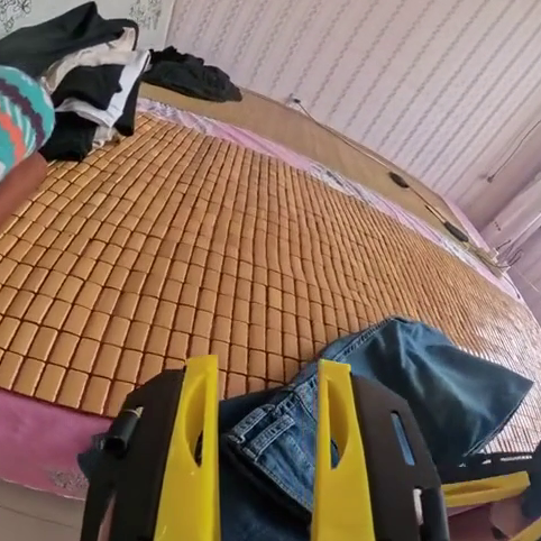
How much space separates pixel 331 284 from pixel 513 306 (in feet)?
4.151

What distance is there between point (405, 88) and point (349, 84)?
1.222 ft

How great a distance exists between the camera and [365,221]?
948 mm

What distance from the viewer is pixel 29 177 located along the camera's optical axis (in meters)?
0.395

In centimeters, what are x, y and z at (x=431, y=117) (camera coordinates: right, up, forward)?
(108.1, 112.9, 197.3)

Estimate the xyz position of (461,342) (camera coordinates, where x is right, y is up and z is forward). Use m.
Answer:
(0.485, -0.158, 0.701)

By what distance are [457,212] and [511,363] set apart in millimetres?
1591

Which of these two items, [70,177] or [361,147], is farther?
[361,147]

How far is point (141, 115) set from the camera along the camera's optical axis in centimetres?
86.7

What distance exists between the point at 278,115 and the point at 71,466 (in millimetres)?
1745

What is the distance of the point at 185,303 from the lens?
1.317 ft

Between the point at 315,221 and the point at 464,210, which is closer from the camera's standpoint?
the point at 315,221

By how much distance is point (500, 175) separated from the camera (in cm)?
215.0

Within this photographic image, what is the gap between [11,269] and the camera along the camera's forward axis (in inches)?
12.72

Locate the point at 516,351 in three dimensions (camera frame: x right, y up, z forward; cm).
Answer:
(88.5, -23.4, 90.5)

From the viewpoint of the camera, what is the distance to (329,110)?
199.6 cm

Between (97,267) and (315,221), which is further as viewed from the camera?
(315,221)

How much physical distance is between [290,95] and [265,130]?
2.926 feet

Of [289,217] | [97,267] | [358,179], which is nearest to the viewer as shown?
[97,267]

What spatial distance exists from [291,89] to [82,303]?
6.576 feet

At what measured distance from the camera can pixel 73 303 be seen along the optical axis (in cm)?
33.1

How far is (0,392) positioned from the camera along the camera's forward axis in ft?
0.734

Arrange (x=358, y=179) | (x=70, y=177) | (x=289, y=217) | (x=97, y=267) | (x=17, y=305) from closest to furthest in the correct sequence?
(x=17, y=305)
(x=97, y=267)
(x=70, y=177)
(x=289, y=217)
(x=358, y=179)
